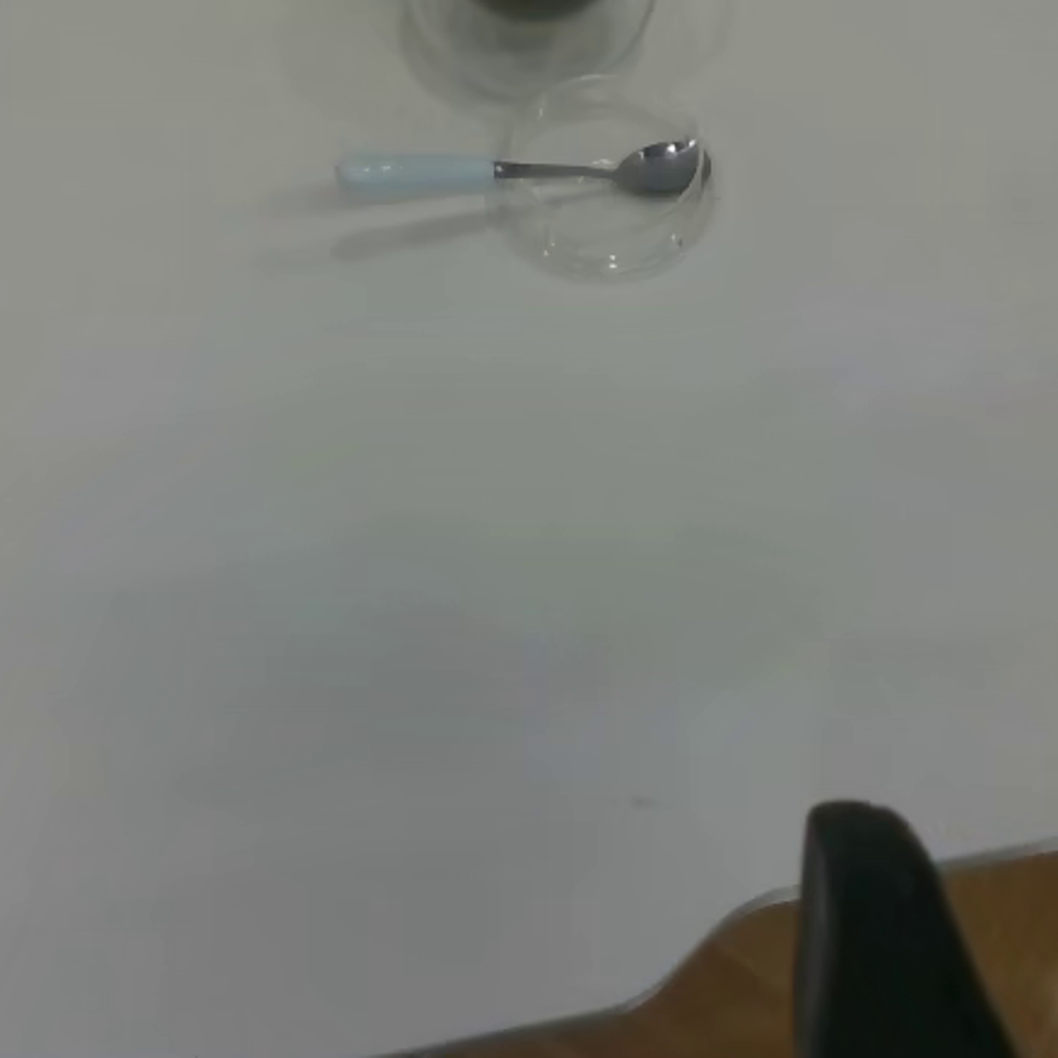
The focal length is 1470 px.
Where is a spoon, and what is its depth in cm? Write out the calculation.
Position in the image: (659, 172)
Opposite edges: (341, 183), (697, 167)
Size in the image = sqrt((697 - 341)**2 + (183 - 167)**2) = 356 px
Real size ~ 14.2 cm
Depth = focal length * real size / size in the image = 1470 * 14.2 / 356 = 58.6 cm
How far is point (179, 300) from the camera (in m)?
0.56
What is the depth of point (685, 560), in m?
0.53
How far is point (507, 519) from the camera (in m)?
0.53
